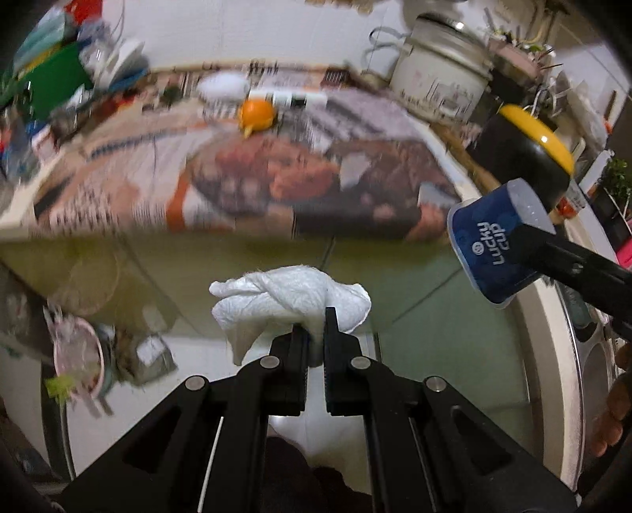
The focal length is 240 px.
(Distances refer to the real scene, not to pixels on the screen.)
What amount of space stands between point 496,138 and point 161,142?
60.9cm

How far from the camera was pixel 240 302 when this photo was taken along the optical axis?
11.4 cm

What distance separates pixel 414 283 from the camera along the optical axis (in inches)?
20.54

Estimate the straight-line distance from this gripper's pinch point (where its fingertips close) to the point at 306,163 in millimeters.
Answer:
233

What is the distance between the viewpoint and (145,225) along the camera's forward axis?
23.6 centimetres

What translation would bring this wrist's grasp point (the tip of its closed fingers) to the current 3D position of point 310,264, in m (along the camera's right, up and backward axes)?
(-0.008, 0.020, -0.264)

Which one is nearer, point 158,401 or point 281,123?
point 281,123

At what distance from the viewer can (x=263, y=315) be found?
0.106 m

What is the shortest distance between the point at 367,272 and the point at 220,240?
0.858 ft

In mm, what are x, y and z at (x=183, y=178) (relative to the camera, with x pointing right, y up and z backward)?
(-162, 94, -258)

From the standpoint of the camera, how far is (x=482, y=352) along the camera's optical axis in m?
0.398

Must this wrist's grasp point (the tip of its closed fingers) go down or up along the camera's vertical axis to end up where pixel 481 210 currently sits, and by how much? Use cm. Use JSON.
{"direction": "up", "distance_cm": 5.8}

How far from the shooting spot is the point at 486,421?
0.044 m

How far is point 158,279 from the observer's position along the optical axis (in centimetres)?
39.4

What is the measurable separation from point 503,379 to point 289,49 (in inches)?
36.98

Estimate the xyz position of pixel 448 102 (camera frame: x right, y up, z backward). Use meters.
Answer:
(0.309, 0.355, -0.422)

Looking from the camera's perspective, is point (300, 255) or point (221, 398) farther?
point (300, 255)

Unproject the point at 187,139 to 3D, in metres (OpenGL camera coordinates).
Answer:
(-0.196, 0.175, -0.303)

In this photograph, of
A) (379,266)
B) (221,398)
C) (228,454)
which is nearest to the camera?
(228,454)

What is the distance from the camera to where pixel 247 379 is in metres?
0.068

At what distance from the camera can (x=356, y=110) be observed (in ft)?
1.462

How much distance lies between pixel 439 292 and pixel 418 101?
0.481 m

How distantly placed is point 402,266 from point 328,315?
0.364 metres

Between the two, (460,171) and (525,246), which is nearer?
(525,246)

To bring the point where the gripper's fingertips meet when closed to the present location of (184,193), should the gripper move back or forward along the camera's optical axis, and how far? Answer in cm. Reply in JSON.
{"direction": "forward", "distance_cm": 11.5}

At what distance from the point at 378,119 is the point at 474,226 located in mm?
430

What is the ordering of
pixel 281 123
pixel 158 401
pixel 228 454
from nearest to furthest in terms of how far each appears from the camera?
pixel 228 454, pixel 281 123, pixel 158 401
